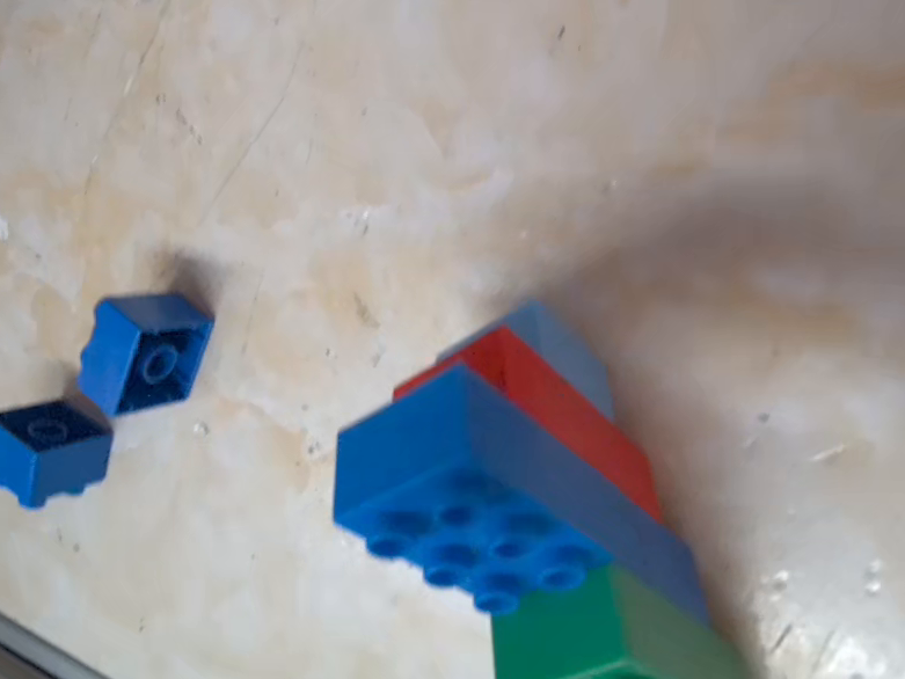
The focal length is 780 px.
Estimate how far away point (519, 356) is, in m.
0.165
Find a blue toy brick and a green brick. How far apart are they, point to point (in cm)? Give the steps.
Blue toy brick: at (461, 489), depth ≈ 13.8 cm
Green brick: at (608, 658), depth ≈ 14.7 cm
Gap in the image plane ≈ 4.2 cm
Depth gap = 14.7 - 13.8 = 0.9 cm
Total distance = √(gap in the image plane² + depth gap²) = √(4.2² + 0.9²) = 4.3 cm
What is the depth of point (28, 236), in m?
0.311
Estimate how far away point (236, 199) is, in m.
0.259
